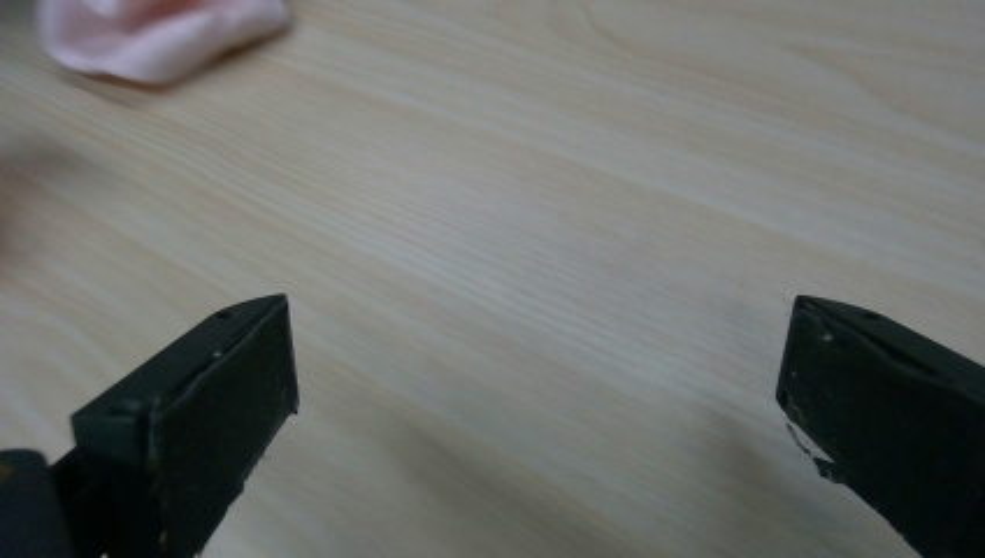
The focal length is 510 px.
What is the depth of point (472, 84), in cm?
16.6
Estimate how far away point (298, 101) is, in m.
0.173
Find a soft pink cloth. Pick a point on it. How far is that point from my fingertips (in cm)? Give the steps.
Where the fingertips would meet: pixel (531, 308), depth ≈ 11.2 cm
Soft pink cloth: pixel (142, 40), depth ≈ 18.0 cm
Forward = object depth - fingertip depth = 18.0 - 11.2 = 6.8 cm
Right of the fingertips ≈ -13.4 cm
Down from the fingertips ≈ -9.2 cm
Straight-line distance = sqrt(forward^2 + right^2 + down^2) = sqrt(6.8^2 + (-13.4)^2 + (-9.2)^2) = 17.6 cm
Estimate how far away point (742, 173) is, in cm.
13.7
